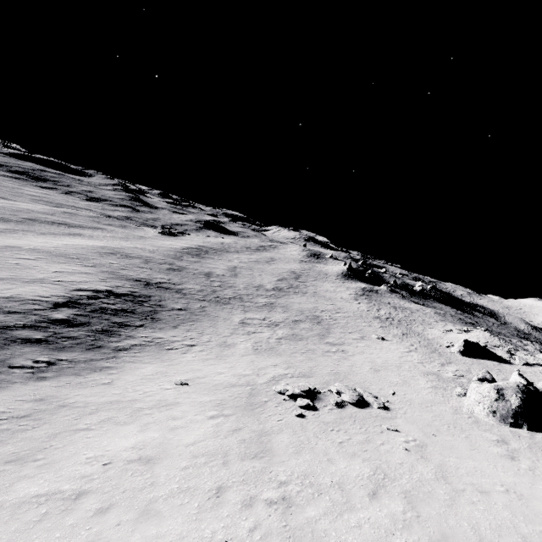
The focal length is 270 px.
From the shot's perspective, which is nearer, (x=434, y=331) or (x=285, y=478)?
(x=285, y=478)

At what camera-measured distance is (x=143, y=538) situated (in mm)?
7105

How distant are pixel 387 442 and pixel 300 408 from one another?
4744 mm

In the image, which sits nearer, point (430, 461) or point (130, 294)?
point (430, 461)

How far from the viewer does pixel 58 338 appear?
19391 mm

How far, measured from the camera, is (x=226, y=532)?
7.43 metres

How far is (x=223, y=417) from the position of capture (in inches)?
544

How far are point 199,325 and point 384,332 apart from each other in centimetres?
2951

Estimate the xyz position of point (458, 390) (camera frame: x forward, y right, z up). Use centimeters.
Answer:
(1989, 1377, -880)

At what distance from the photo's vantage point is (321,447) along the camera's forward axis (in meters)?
11.9

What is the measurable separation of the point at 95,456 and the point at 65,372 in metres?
8.31

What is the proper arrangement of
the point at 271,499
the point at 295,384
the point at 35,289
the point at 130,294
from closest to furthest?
the point at 271,499 < the point at 295,384 < the point at 35,289 < the point at 130,294

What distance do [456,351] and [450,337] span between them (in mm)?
7393

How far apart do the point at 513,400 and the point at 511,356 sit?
2541 centimetres

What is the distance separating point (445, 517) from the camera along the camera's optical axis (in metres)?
8.41

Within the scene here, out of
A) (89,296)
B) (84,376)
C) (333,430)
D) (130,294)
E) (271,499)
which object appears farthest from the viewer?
(130,294)

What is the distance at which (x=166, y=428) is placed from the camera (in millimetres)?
12281

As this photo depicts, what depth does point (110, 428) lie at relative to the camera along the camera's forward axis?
11906 mm

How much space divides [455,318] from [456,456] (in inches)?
2502

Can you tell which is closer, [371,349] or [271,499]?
[271,499]

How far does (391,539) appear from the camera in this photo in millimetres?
7488

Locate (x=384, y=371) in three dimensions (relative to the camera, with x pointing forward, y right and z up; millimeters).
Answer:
(24812, 10351, -9188)

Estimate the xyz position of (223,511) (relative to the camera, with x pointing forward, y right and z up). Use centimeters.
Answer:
(812, -141, -720)
